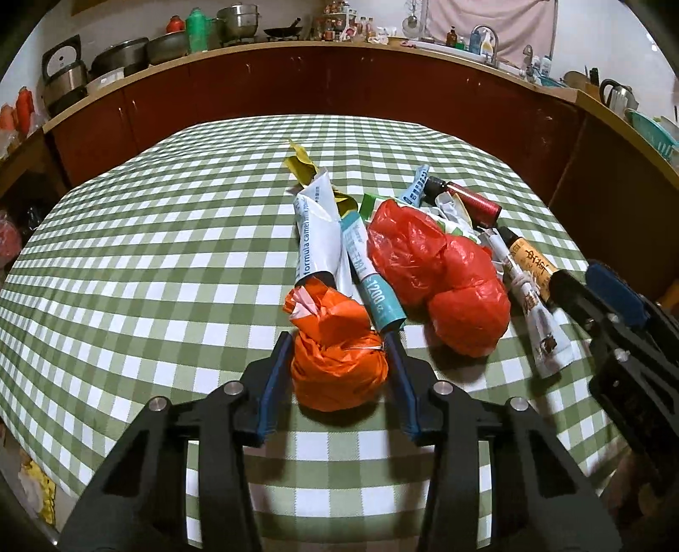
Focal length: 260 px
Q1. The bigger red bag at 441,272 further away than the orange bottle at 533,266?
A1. Nope.

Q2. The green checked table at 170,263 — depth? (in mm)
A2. It's about 168 millimetres away.

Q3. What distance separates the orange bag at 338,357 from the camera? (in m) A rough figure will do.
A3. Roughly 0.10 metres.

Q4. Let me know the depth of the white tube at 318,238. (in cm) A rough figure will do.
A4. 15 centimetres, roughly.

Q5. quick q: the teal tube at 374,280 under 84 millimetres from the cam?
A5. Nope.

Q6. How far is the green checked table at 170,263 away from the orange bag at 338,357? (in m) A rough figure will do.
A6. It comes to 0.15 metres.

